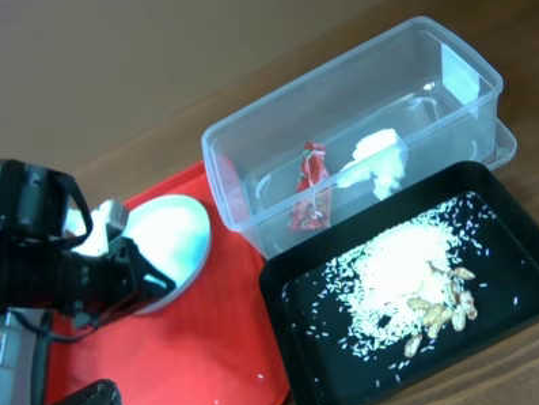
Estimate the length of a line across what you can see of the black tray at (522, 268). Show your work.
Physical size ~ 27.0 cm
Edges: (280, 351), (535, 223)
Apparent size = sqrt((535 - 280)**2 + (351 - 223)**2) = 285 px
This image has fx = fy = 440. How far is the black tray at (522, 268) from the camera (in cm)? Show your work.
Distance = focal length * physical size / apparent size = 440 * 27.0 / 285 = 41.7 cm
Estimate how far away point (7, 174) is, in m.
0.36
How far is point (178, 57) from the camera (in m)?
0.73
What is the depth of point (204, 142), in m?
0.53
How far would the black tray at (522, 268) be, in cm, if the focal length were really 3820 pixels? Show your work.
Distance = focal length * physical size / apparent size = 3820 * 27.0 / 285 = 361.9 cm
